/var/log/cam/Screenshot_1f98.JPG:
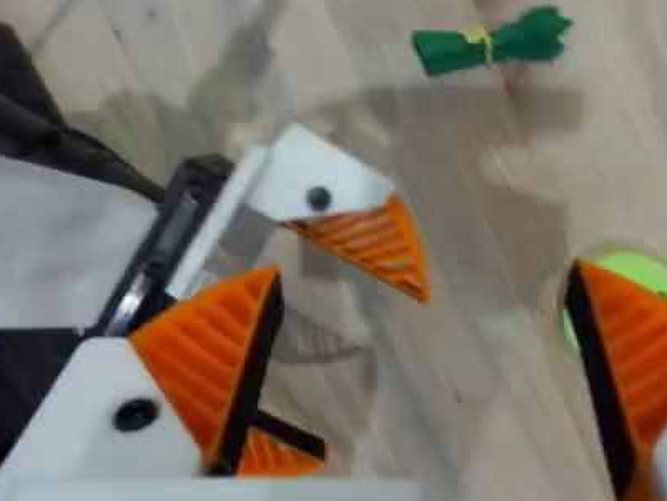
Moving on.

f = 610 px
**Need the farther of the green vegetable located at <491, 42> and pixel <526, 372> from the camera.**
pixel <526, 372>

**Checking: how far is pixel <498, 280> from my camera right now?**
~0.441 meters

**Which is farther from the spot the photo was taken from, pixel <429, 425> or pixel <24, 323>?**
pixel <429, 425>

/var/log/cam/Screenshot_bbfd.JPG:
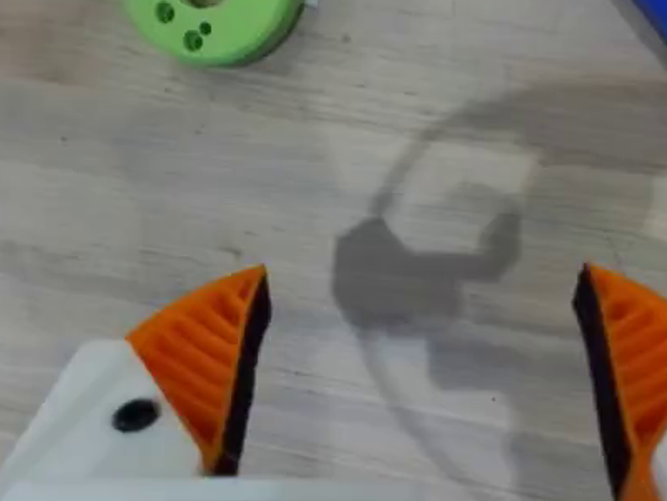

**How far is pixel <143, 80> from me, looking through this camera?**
~0.339 meters

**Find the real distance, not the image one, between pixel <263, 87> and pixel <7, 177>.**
~0.159 meters

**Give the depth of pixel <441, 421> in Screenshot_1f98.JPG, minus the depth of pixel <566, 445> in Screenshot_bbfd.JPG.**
0.158 meters

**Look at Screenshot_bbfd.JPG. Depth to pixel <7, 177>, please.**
~0.368 meters

